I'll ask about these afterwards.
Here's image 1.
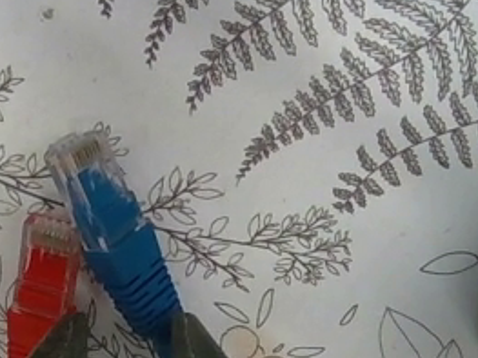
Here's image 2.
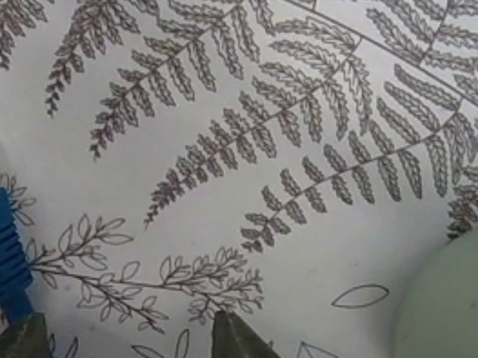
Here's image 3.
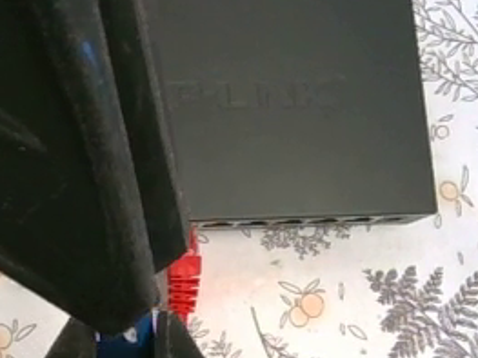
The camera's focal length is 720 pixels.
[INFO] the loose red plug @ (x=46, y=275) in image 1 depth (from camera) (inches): 5.6
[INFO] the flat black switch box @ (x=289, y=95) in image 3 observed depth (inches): 11.4
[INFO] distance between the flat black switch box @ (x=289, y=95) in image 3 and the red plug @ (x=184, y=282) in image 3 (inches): 3.3
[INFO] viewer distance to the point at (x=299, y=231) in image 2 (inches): 6.2
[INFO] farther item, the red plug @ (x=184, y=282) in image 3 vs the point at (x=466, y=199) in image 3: point at (x=466, y=199) in image 3
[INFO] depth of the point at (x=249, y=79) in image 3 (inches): 11.3
